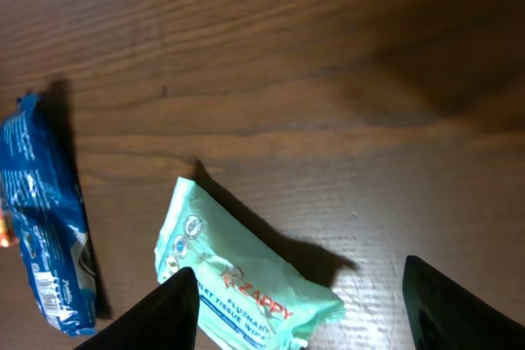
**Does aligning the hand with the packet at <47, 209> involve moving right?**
Nope.

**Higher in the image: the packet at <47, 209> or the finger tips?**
The packet at <47, 209>.

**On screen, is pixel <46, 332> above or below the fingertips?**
Below.

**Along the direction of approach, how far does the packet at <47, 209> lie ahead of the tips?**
Approximately 12.7 cm.

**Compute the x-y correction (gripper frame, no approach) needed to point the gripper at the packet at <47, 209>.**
Left by 18.3 cm, then down by 4.9 cm.

